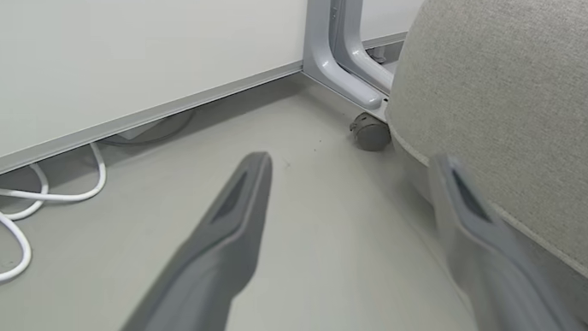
**Question:** For this image, determine the depth of the caster at pixel (368, 132). In cm, please. Number only.
**Answer:** 62.2

**Question:** What distance separates pixel (527, 221) from pixel (373, 50) in cm? Number only.
**Answer:** 52.9

**Question:** Roughly how far is the caster at pixel (368, 132) from pixel (472, 256) in the actual scene in cm? Number only.
**Answer:** 56.4

**Question:** Could you tell me how far apart pixel (179, 126) and pixel (293, 25) really are in cm? Number only.
**Answer:** 22.9

**Question:** Please identify which of pixel (136, 207) and pixel (179, 126) is nearest the camera.
**Answer:** pixel (136, 207)

**Question:** At what distance from the camera does pixel (373, 50) appear in cm? Number only.
**Answer:** 81.1

**Question:** Give the depth of pixel (191, 115) relative to the camera. In cm, please. Number only.
**Answer:** 68.1

**Question:** How much farther away does pixel (527, 221) sit than pixel (472, 256) in cm? Number only.
**Answer:** 29.9

